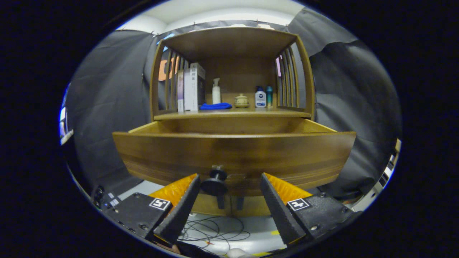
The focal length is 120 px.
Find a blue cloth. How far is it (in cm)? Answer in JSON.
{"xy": [222, 106], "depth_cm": 52.4}
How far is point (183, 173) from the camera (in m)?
0.176
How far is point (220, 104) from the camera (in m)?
0.525
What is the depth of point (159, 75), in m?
0.892
